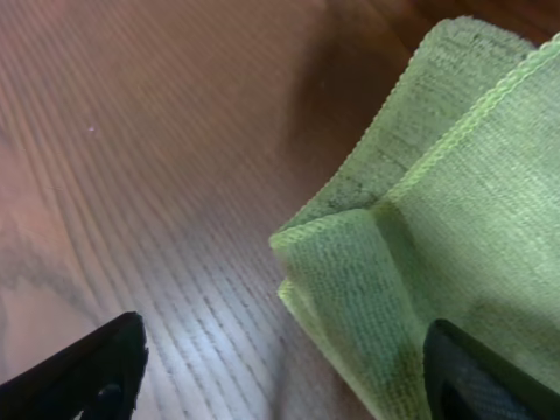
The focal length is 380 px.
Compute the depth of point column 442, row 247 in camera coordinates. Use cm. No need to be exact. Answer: 12 cm
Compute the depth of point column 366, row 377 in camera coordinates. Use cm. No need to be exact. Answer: 10 cm
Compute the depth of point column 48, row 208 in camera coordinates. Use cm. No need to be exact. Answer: 21 cm
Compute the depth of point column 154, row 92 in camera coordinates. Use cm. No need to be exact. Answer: 21 cm
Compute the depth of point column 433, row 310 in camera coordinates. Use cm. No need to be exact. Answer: 12 cm
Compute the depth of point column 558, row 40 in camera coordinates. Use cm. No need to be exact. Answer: 9 cm
